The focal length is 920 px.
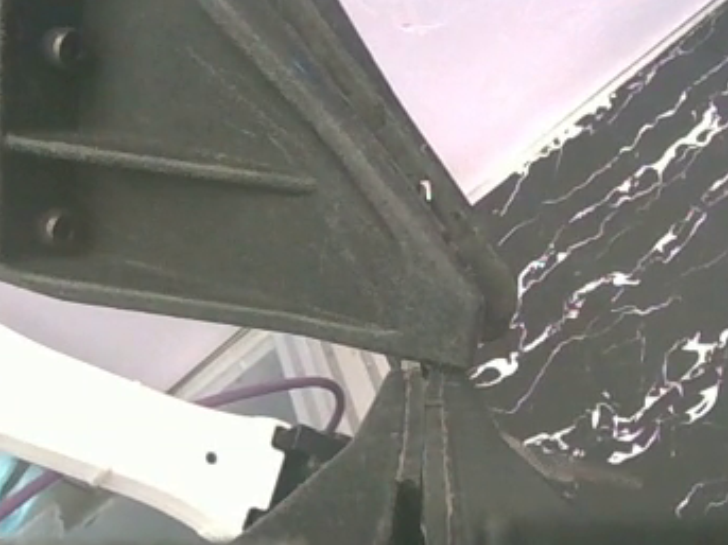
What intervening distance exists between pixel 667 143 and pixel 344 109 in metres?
0.566

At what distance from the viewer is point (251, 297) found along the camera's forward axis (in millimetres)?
151

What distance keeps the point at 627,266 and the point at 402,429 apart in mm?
535

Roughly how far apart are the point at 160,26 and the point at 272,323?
50 mm

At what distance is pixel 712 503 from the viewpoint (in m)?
0.492

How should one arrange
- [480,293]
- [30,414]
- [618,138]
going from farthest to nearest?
[618,138] > [30,414] > [480,293]

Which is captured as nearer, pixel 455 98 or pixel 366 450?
pixel 366 450

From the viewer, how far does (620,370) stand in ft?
1.890

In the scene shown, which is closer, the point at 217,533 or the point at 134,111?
the point at 134,111

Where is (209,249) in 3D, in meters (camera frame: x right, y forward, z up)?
(-0.025, 0.153, 0.004)

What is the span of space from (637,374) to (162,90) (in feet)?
1.558

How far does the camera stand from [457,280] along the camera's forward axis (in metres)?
0.139

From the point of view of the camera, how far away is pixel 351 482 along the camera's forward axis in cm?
9.5

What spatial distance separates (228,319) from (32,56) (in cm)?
5.1

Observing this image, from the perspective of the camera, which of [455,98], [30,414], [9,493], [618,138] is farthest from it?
[9,493]

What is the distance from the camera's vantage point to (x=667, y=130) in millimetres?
663

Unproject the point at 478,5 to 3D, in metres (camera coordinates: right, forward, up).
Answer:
(0.092, 0.724, 0.212)

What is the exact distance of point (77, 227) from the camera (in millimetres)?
158

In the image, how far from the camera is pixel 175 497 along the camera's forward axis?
47.6cm

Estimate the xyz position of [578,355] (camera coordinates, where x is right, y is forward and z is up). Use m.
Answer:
(0.143, 0.603, -0.055)

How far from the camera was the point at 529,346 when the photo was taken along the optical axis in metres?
0.633
